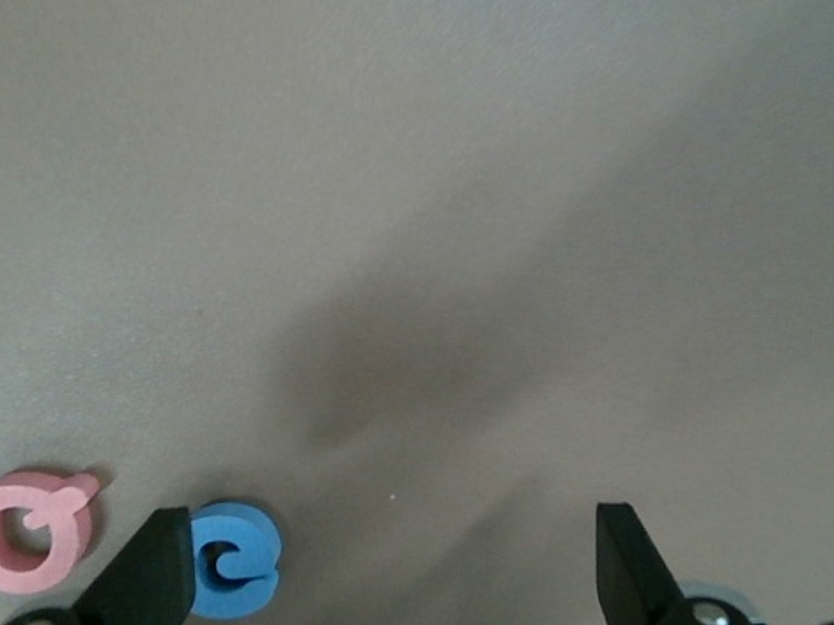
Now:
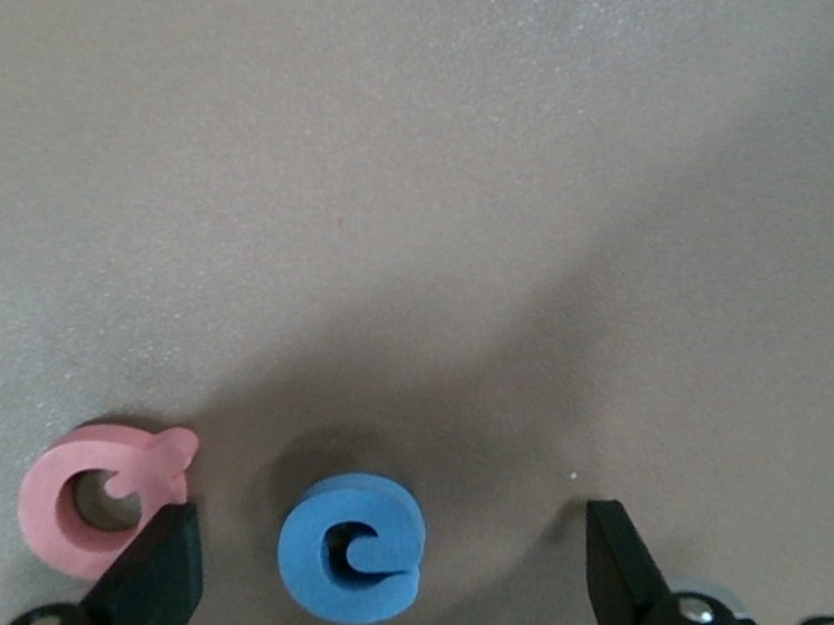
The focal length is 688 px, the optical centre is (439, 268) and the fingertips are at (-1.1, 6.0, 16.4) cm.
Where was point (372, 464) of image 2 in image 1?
[240, 493]
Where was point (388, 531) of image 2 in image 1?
[248, 546]
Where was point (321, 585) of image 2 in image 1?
[199, 590]
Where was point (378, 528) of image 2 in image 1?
[239, 544]
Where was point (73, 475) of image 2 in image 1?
out of view
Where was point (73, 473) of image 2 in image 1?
out of view
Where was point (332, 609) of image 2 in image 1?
[207, 609]
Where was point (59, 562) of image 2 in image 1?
out of view
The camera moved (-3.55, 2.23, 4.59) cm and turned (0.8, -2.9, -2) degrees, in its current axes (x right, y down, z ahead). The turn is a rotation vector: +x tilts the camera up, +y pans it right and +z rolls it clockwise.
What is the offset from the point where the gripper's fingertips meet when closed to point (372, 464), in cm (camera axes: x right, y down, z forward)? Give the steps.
Match in image 1: (240, 493)
Lens distortion: small
Without the rotation = (240, 493) rotated by (-0.8, 2.9, 2) degrees = (269, 494)
Shift in x = 269 - 372 = -103 px
Pixels from centre = 269 - 439 = -170 px
Depth = (focal length × move right - pixels from centre × move ahead) / shift = (688 × (-3.55) - (-170) × 4.59) / (-103) = (-2442.4 - (-780.3)) / (-103) = -1662.1 / (-103) = 16.1 cm
Right of the camera = (x - centre x) × depth / focal length = (372 - 439) × 16.1 / 688 = -1.6 cm
Down from the camera = (y - centre y) × depth / focal length = (464 - 268) × 16.1 / 688 = 4.6 cm
Offset = (right, down, depth) - fingertips = (-1.6, 4.6, 16.1) - (-1.1, 6.0, 16.4) = (-0.5, -1.4, -0.3) cm
Is that point where the fingertips would close? maybe
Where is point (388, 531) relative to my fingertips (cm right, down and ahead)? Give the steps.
Match in image 1: (248, 546)
Lens distortion: small
Without the rotation = (248, 546) rotated by (-0.8, 2.9, 2) degrees = (274, 547)
Shift in x = 274 - 388 = -114 px
Pixels from centre = 274 - 439 = -165 px
Depth = (focal length × move right - pixels from centre × move ahead) / shift = (688 × (-3.55) - (-165) × 4.59) / (-114) = (-2442.4 - (-757.35)) / (-114) = -1685.05 / (-114) = 14.8 cm
Right of the camera = (x - centre x) × depth / focal length = (388 - 439) × 14.8 / 688 = -1.1 cm
Down from the camera = (y - centre y) × depth / focal length = (531 - 268) × 14.8 / 688 = 5.7 cm
Offset = (right, down, depth) - fingertips = (-1.1, 5.7, 14.8) - (-1.1, 6.0, 16.4) = (0.0, -0.3, -1.6) cm
Is that point where the fingertips would close? yes
